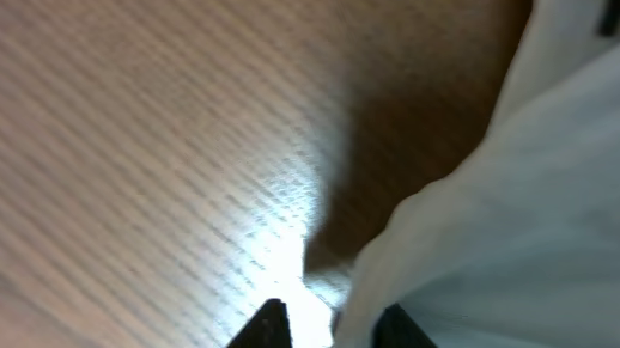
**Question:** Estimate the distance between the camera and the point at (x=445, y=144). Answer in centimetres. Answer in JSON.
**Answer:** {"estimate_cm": 9.2}

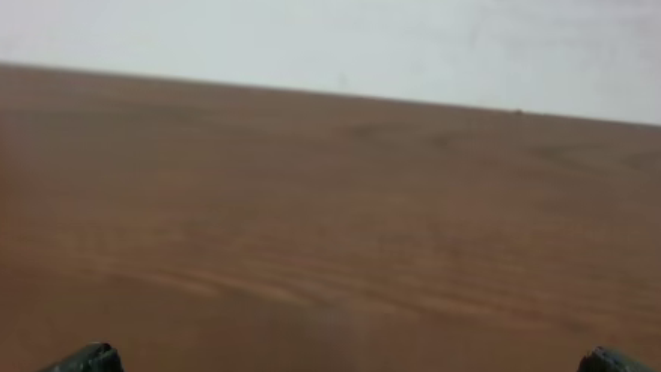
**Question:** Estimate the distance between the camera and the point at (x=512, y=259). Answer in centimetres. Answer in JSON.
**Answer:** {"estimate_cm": 35.8}

